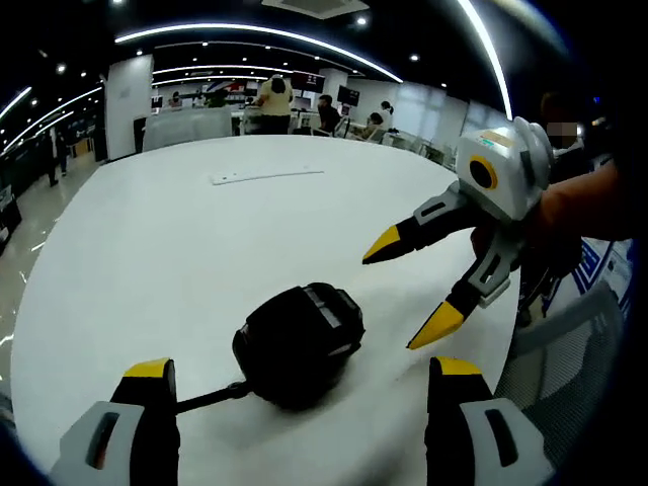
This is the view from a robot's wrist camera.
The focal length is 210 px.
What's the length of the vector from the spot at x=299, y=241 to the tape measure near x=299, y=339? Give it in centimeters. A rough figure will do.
20 centimeters
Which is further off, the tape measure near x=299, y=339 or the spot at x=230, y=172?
The spot at x=230, y=172
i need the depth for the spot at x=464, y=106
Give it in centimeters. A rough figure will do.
351 centimeters
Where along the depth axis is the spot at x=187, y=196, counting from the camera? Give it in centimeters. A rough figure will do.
35 centimeters
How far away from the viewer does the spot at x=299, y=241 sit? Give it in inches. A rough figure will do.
12 inches
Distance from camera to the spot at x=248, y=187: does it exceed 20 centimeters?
Yes
